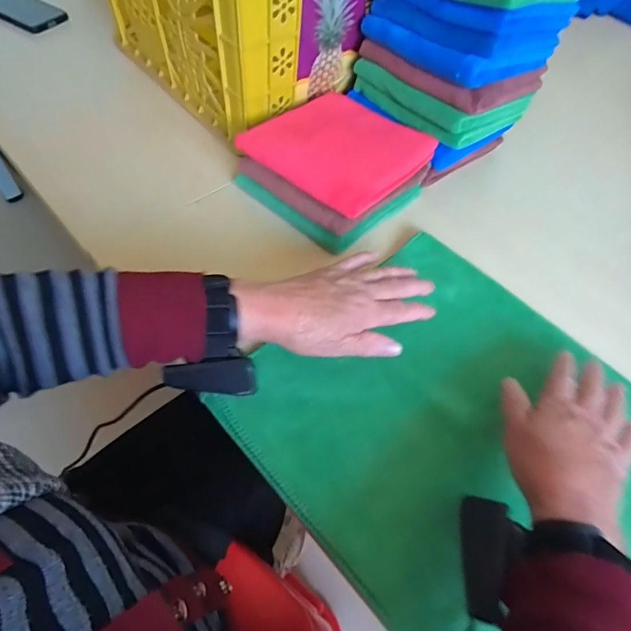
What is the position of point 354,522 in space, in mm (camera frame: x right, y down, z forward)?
(29, 157, 347)

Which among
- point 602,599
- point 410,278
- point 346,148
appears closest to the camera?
point 602,599

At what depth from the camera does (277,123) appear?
1.772 ft

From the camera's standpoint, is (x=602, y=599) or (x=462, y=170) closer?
(x=602, y=599)

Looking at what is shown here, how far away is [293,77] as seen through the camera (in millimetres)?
578

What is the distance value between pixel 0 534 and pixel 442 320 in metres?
0.387

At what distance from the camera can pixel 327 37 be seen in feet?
1.861

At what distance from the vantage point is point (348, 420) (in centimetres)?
39.6

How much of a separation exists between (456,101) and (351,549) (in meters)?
0.469

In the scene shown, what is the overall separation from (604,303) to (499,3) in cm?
34.8

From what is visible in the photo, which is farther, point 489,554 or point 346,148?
point 346,148

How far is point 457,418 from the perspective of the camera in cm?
40.7

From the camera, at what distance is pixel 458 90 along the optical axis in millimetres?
509

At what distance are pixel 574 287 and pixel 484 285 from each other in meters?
0.147

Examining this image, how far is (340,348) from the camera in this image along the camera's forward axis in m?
0.379

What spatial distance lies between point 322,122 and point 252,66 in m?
0.100

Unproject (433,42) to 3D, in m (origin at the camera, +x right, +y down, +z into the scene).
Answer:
(0.134, -0.310, 0.521)

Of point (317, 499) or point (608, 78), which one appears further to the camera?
point (608, 78)

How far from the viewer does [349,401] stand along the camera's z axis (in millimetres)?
406

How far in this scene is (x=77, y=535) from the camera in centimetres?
22.5

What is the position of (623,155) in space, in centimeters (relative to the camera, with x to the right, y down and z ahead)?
(47.7, -24.7, 71.0)

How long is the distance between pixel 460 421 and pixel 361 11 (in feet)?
1.658

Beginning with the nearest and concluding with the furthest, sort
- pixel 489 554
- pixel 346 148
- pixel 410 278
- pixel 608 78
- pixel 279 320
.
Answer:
1. pixel 489 554
2. pixel 279 320
3. pixel 410 278
4. pixel 346 148
5. pixel 608 78
